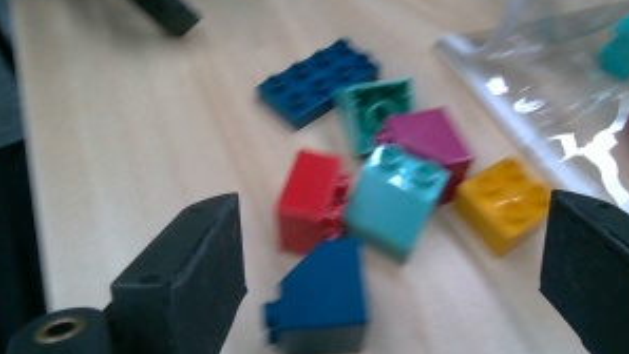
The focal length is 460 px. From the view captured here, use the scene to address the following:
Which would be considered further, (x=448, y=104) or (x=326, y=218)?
(x=448, y=104)

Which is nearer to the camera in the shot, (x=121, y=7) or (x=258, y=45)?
(x=258, y=45)

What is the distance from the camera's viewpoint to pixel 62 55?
0.269 metres

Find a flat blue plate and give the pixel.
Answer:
[319,83]

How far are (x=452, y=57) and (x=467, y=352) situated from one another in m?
0.172

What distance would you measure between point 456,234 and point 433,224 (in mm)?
11

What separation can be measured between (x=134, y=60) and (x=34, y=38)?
0.201ft

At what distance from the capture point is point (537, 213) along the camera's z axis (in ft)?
0.598

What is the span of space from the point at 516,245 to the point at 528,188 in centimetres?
2.5

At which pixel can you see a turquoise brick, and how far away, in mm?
[395, 197], 177 mm

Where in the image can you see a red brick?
[313,197]

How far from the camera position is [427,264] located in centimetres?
19.0

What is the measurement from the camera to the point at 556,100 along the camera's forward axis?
0.250 metres

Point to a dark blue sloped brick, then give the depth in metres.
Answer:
[319,300], 0.147 metres

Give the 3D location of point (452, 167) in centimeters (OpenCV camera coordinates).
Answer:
(5.8, -0.4, 18.6)

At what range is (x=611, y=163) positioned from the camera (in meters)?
0.222

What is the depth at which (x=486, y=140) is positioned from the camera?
232 millimetres

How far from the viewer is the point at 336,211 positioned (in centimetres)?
17.4

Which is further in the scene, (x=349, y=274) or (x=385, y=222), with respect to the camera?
(x=385, y=222)

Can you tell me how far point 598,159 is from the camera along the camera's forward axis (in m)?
0.224

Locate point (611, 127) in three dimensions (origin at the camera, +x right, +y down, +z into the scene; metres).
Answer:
(0.163, -0.027, 0.238)
